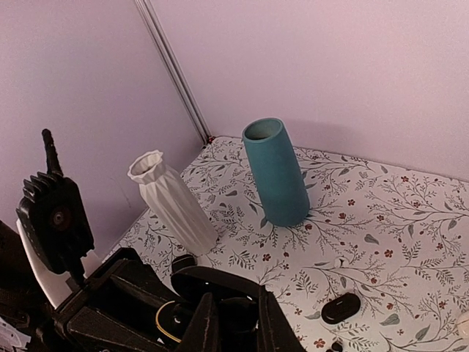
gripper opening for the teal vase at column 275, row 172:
84 mm.
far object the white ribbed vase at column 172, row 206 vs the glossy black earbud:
The white ribbed vase.
